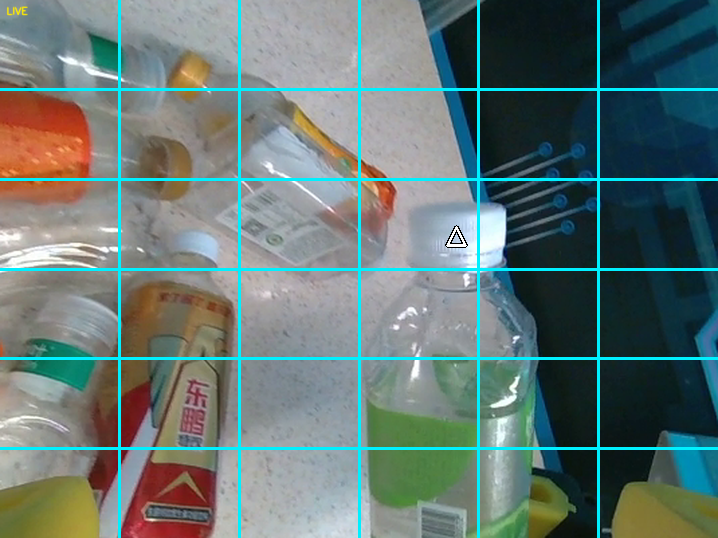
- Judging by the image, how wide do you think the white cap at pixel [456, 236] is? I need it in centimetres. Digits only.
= 2.2
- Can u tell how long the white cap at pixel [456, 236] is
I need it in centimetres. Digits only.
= 3.1
